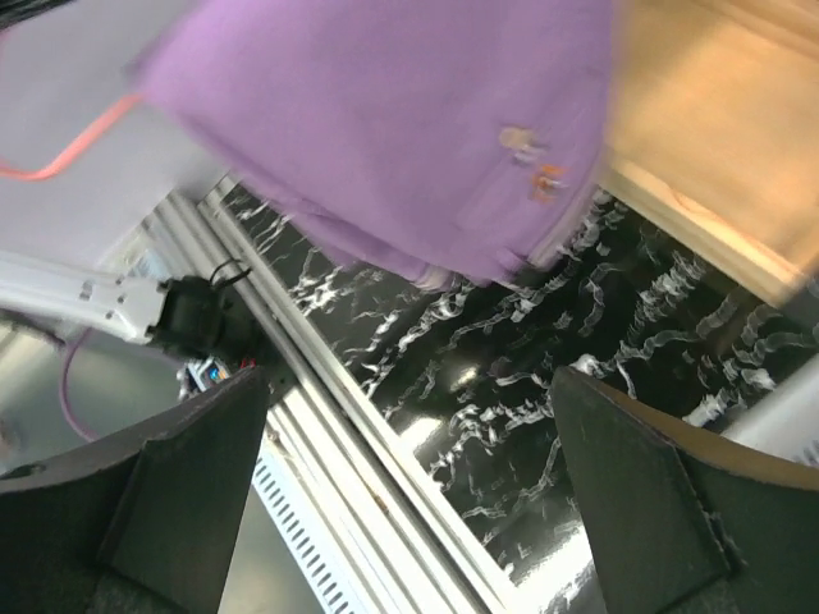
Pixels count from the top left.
Give the horizontal offset in the image from the fingertips to the lilac cloth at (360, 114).
=> Left 3 cm.
how far ahead along the gripper direction is the lilac cloth
=> About 17 cm.
